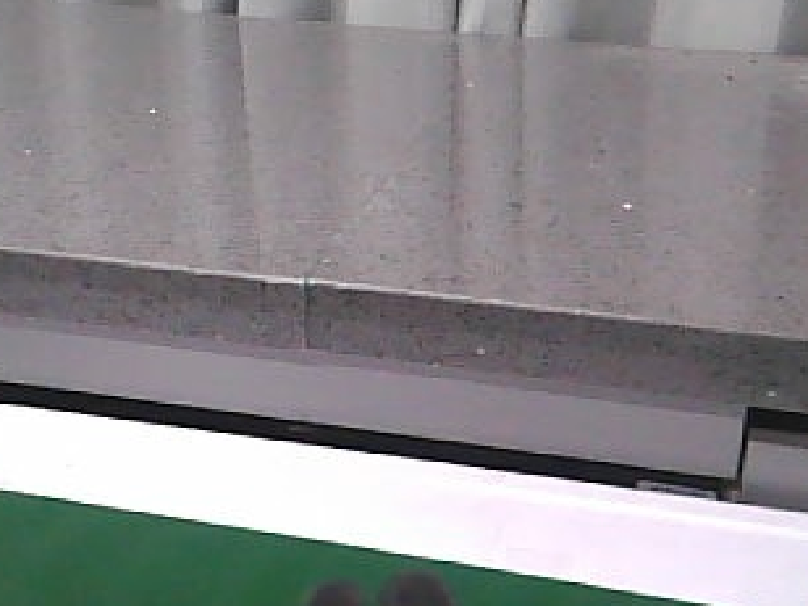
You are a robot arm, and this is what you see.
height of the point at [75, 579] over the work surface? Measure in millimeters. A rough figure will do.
70 mm
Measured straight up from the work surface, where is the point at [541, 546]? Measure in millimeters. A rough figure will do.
0 mm
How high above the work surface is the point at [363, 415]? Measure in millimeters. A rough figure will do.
18 mm
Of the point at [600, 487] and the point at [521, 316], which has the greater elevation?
the point at [521, 316]
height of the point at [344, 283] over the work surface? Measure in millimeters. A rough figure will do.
92 mm
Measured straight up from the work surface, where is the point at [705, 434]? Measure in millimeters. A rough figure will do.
32 mm
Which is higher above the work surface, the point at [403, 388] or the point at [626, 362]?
the point at [626, 362]
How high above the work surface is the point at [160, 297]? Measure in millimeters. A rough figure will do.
76 mm
